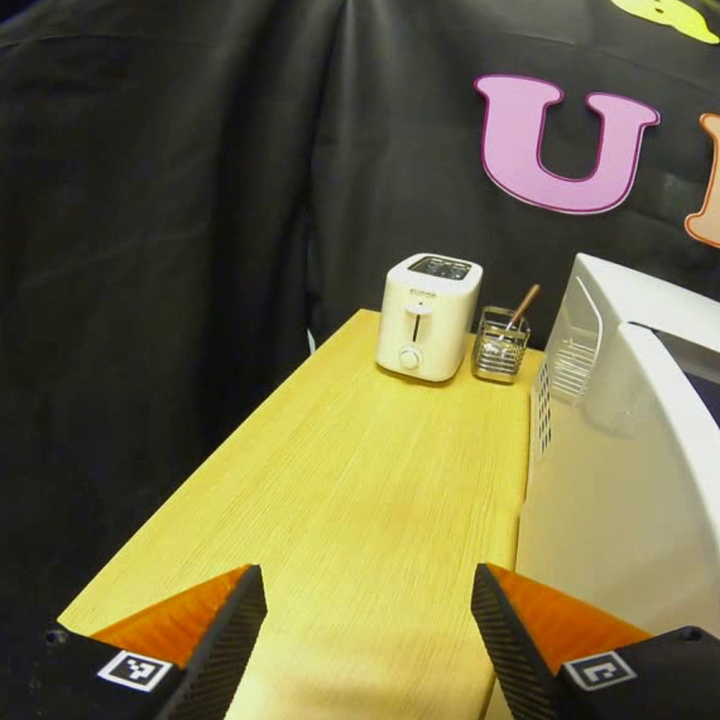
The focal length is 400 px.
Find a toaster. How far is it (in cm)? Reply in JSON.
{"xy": [427, 316], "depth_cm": 52.5}
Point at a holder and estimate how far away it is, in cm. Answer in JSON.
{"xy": [500, 346], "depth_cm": 60.8}
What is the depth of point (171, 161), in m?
0.372
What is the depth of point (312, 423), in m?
0.477
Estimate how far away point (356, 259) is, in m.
0.773
